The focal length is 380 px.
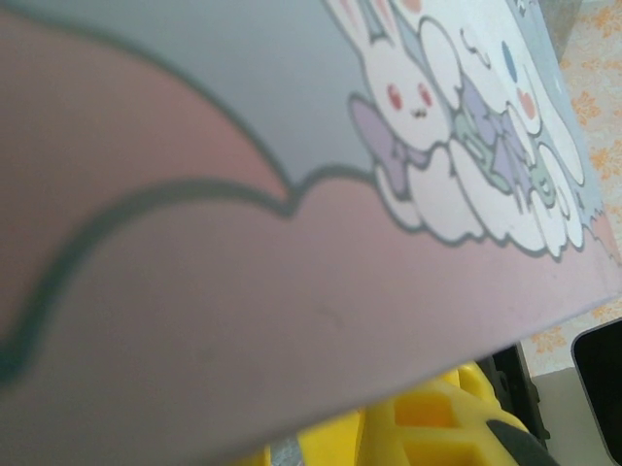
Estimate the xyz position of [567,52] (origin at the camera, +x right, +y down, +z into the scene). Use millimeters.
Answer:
(423, -294, 614)

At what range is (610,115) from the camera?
0.57 metres

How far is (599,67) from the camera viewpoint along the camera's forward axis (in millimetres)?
586

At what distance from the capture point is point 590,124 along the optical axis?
586mm

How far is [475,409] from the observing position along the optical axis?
0.07 meters

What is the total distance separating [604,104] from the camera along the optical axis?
57.7cm

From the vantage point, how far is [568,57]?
2.008 feet

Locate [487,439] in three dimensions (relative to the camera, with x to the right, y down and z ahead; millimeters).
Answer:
(27, 31, 57)

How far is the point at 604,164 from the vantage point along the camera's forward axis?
0.57m

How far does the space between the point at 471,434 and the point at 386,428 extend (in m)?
0.01

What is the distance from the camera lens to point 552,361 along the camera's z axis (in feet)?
1.92

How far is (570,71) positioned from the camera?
0.61 metres

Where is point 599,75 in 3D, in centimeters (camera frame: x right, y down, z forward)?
(45.2, -24.5, 58.5)
